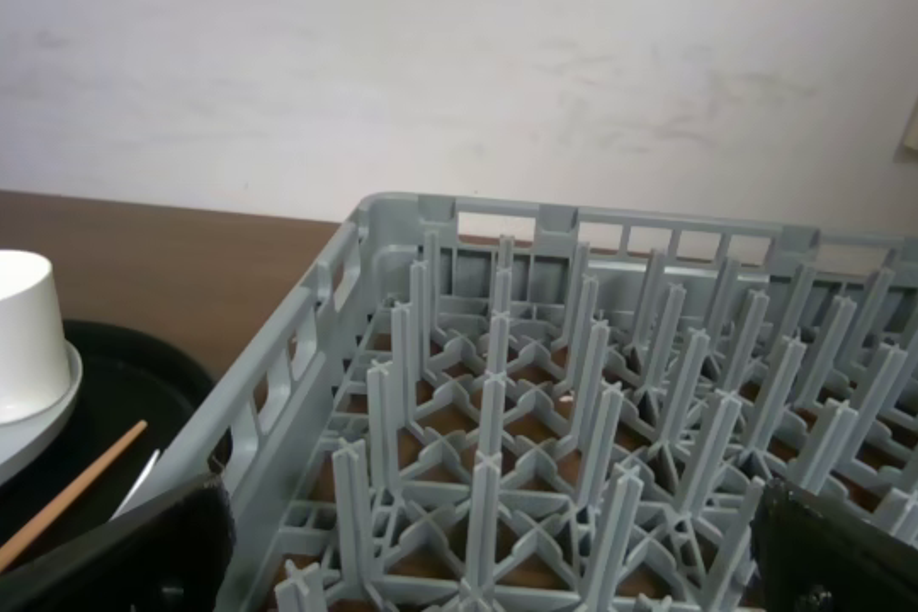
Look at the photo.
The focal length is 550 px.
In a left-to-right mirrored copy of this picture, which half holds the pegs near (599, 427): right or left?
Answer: left
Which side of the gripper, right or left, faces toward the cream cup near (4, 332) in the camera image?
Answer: left
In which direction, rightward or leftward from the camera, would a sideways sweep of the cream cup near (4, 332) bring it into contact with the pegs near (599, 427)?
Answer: rightward
